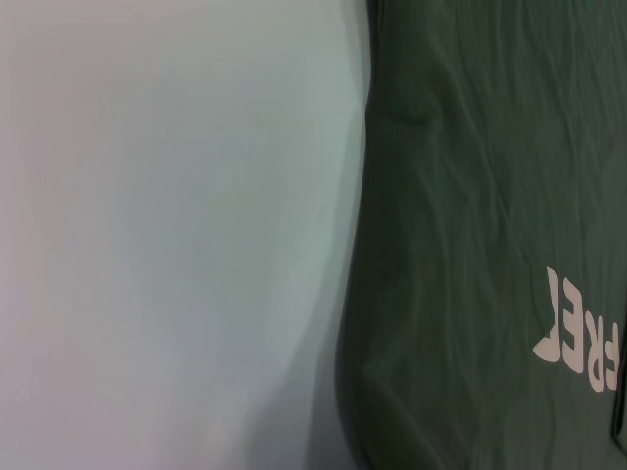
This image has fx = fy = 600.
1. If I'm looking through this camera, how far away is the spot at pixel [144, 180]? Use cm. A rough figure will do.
Close to 15 centimetres.
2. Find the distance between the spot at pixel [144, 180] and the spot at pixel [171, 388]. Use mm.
It comes to 52 millimetres.
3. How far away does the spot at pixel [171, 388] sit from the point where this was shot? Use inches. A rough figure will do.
Estimated at 6 inches.
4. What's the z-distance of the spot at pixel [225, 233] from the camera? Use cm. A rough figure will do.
I'd say 17 centimetres.
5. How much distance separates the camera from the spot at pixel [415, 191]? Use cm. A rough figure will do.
Somewhere near 22 centimetres.
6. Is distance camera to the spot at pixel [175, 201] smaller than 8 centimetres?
no
